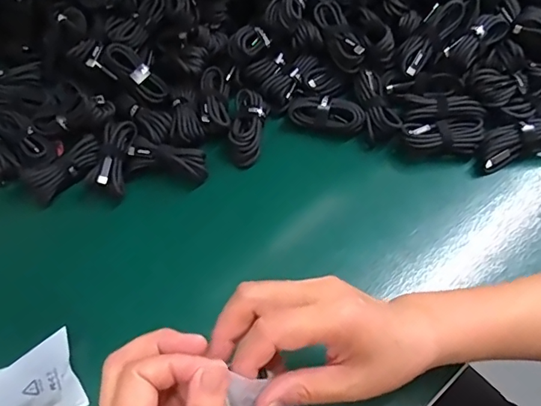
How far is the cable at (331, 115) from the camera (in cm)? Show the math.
Endpoints: (288, 107), (365, 121)
True size ≈ 7.8 cm
Size in pixels = √((365 − 288)² + (121 − 107)²) = 78 px
Focal length ≈ 460 px
Distance from the camera = focal length × true size ÷ size in pixels = 460 × 7.8 ÷ 78 = 46.0 cm
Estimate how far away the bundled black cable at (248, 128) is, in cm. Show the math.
Endpoints: (254, 91), (238, 167)
True size ≈ 7.8 cm
Size in pixels = √((254 − 238)² + (167 − 91)²) = 78 px
Distance from the camera = focal length × true size ÷ size in pixels = 460 × 7.8 ÷ 78 = 46.0 cm
